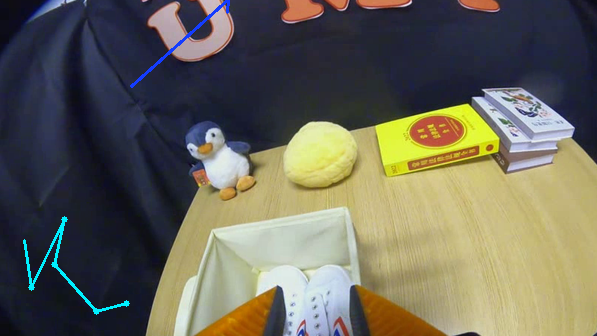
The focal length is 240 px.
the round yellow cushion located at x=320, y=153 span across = 15.5 centimeters
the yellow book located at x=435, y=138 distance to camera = 47.5 centimeters
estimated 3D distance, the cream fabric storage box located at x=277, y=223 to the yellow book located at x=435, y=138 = 39.5 centimeters
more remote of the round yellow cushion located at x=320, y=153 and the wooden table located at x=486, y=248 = The round yellow cushion
